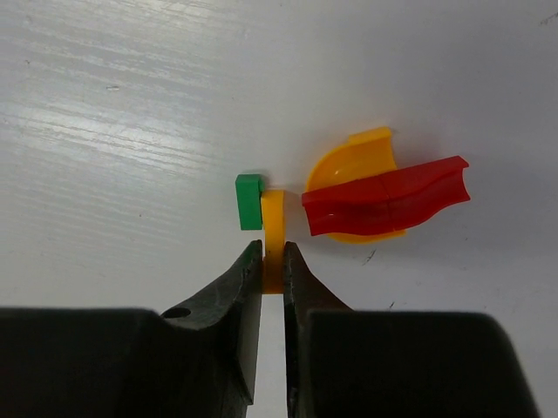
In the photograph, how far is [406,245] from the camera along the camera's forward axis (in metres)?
0.164

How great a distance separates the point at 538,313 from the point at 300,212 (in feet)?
0.470

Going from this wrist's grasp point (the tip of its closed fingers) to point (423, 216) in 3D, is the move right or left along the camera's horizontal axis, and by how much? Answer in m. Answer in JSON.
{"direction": "right", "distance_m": 0.058}

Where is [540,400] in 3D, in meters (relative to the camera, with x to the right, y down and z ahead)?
(0.022, 0.016, 0.029)

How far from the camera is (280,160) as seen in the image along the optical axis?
14.5cm

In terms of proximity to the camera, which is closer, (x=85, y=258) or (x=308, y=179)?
(x=308, y=179)

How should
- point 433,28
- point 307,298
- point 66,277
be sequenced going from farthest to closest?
point 66,277 > point 433,28 > point 307,298

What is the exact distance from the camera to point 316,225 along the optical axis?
0.456 ft

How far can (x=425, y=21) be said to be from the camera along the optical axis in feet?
0.393

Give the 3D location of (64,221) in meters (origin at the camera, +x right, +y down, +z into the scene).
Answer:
(-0.105, 0.007, 0.161)

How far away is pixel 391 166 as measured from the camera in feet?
0.460

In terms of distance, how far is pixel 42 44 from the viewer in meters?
0.125

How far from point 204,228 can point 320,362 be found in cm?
13.6

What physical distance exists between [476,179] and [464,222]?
0.021m

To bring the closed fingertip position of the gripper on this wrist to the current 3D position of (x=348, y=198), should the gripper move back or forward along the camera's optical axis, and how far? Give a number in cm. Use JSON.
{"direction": "back", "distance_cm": 2.0}

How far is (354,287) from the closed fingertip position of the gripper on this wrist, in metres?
0.054

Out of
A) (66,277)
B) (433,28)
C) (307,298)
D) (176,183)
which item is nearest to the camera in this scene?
(307,298)

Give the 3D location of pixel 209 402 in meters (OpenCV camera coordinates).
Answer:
(-0.015, 0.038, 0.066)

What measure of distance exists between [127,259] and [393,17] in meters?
0.158

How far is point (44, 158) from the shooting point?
146 millimetres

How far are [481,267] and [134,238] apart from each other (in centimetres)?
17.1

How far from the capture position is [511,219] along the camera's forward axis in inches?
6.14

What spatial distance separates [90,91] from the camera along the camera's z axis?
0.436ft

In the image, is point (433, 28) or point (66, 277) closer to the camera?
point (433, 28)

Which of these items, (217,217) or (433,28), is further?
(217,217)

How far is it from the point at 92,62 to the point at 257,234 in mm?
97

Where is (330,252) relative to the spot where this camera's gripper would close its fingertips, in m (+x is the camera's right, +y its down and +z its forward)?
(0.027, 0.003, 0.017)
